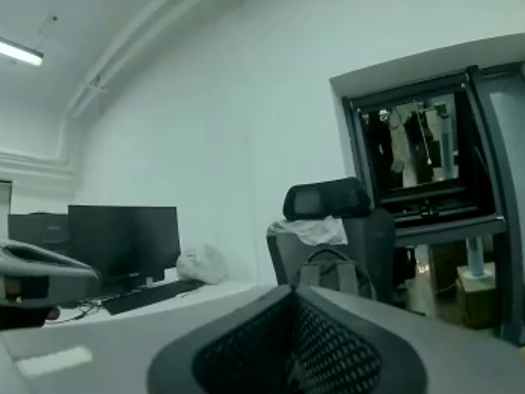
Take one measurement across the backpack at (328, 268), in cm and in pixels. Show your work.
Physical span ~ 22.0 cm
Opposite edges: (303, 264), (369, 276)
Span in pixels = sqrt((369 - 303)**2 + (276 - 264)**2) = 67 px
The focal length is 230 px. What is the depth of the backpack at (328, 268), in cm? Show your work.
Depth = focal length * physical span / span in pixels = 230 * 22.0 / 67 = 75.5 cm
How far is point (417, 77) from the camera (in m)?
1.118
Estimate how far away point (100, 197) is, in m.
2.295
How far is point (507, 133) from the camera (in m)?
1.005
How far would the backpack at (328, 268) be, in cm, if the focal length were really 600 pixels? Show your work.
Depth = focal length * physical span / span in pixels = 600 * 22.0 / 67 = 197.0 cm
